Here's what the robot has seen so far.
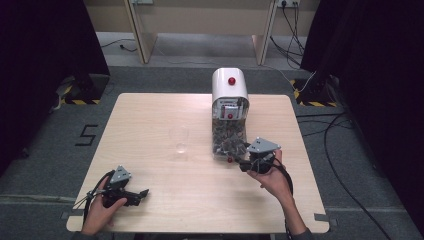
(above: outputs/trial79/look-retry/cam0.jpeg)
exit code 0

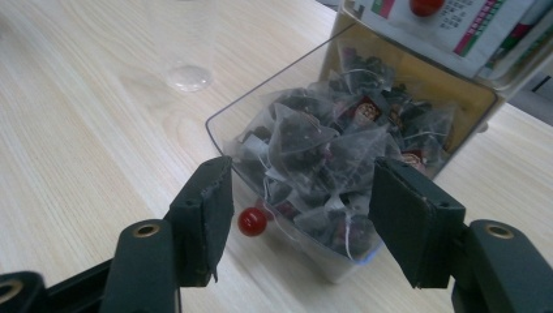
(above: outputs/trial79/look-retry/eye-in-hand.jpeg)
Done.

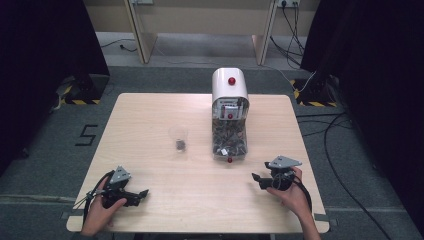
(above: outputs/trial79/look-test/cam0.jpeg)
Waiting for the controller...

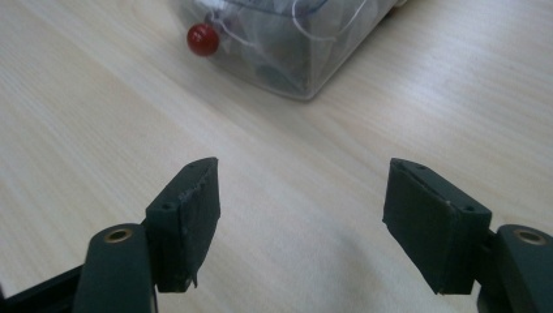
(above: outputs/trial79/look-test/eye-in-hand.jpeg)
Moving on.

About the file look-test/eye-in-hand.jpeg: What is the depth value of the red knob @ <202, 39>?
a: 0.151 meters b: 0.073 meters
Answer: a
